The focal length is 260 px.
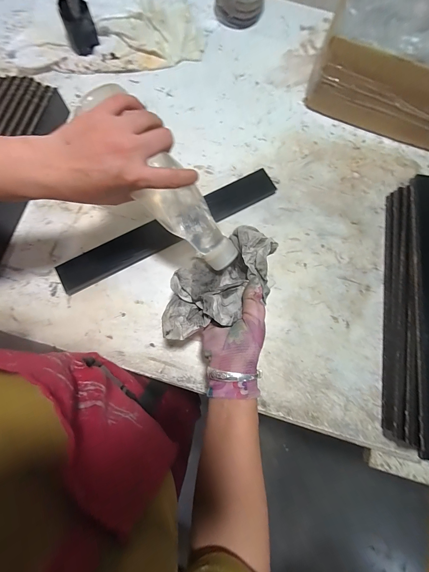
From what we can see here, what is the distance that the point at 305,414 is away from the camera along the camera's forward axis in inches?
15.62

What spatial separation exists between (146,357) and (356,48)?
0.567m

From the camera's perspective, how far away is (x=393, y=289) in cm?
42.7

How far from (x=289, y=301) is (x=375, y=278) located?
157 millimetres

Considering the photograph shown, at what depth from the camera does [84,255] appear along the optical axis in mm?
427

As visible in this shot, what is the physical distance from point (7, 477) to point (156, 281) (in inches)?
12.07

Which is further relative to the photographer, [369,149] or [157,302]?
[369,149]

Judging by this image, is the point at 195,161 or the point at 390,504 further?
the point at 390,504

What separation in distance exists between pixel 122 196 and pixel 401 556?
180.5 cm

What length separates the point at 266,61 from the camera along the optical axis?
542mm

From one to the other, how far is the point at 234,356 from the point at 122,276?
0.803 ft

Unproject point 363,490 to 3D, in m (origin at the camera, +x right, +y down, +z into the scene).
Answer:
(0.707, 0.965, 1.244)

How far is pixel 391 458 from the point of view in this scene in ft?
1.309

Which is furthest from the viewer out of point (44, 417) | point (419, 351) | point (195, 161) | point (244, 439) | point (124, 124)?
point (195, 161)

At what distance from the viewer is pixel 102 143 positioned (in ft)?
0.786

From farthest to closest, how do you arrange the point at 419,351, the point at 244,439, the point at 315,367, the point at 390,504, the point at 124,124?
the point at 390,504
the point at 315,367
the point at 419,351
the point at 244,439
the point at 124,124

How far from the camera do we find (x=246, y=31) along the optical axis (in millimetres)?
558

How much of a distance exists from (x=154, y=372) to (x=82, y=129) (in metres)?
0.321

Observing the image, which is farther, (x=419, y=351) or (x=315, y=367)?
(x=315, y=367)

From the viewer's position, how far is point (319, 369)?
1.350 ft

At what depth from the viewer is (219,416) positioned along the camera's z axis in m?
0.303

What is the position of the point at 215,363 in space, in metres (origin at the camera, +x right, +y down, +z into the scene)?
(0.001, 0.091, 0.310)

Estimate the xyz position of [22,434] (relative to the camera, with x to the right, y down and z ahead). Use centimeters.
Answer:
(-12.6, 9.7, 17.3)
